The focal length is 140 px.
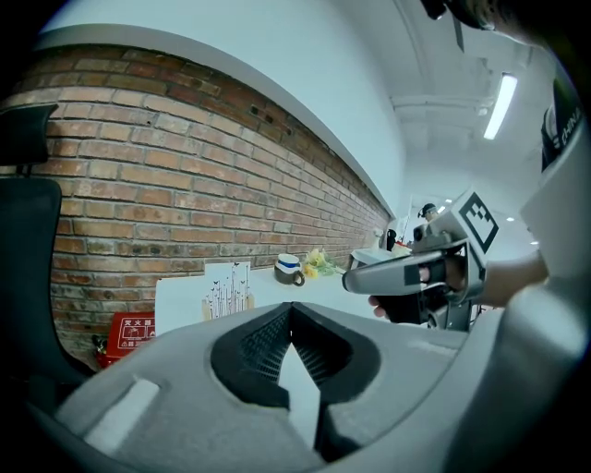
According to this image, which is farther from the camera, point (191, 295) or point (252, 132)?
point (252, 132)

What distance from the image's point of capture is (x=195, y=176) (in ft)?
1.276

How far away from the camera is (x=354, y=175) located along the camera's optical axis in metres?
1.100

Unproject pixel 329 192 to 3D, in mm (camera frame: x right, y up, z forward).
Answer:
(238, 289, 914)

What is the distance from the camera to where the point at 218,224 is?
48.7 centimetres

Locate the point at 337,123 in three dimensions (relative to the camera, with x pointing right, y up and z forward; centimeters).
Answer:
(22.3, 57.7, 59.2)

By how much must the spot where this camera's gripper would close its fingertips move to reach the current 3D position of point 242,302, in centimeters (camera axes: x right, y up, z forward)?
(-11.6, -8.8, 15.4)

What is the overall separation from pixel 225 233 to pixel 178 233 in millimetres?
172

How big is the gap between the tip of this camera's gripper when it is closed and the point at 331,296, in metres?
0.397

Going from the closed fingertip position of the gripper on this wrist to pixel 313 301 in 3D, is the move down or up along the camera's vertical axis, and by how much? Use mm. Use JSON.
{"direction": "down", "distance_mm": 151}

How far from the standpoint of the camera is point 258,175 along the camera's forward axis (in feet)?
1.792

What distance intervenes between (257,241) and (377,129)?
1383 millimetres

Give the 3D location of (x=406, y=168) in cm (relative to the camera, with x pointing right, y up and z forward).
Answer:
(244.2, 144.2, 238.2)

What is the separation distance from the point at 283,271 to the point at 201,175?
0.431 metres

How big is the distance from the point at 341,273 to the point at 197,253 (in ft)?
2.119

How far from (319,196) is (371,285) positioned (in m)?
0.798

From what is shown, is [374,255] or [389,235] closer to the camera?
[374,255]

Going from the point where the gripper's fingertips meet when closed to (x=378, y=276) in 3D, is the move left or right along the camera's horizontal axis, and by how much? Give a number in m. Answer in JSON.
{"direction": "right", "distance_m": 0.070}

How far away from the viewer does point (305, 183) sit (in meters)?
0.740

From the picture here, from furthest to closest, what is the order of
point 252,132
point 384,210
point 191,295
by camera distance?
1. point 384,210
2. point 252,132
3. point 191,295

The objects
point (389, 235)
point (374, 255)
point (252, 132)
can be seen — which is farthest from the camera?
point (389, 235)

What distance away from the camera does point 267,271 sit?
0.534 metres

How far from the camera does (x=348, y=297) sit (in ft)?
1.498

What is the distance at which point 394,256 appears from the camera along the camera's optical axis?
63.04 inches

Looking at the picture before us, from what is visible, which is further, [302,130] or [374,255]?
[374,255]

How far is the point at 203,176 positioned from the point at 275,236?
0.415 m

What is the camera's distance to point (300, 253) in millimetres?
864
